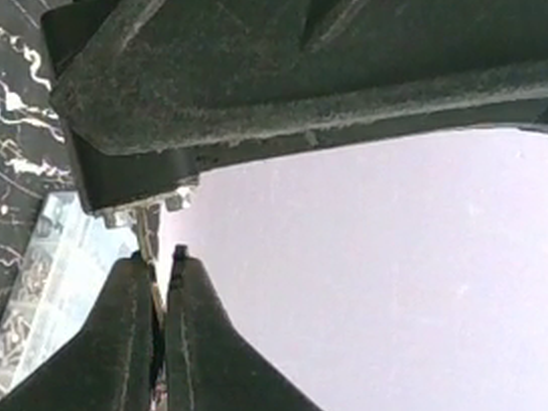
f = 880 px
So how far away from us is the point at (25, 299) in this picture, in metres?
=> Close to 0.632 m.
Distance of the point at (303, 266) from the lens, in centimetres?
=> About 84.3 cm from the camera.
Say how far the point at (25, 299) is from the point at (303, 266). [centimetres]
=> Estimated: 29.7 cm.
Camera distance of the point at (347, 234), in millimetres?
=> The camera is 829 mm from the point at (347, 234).
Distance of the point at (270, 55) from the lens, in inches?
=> Roughly 4.7 in.
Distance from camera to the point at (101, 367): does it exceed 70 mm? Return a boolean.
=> True
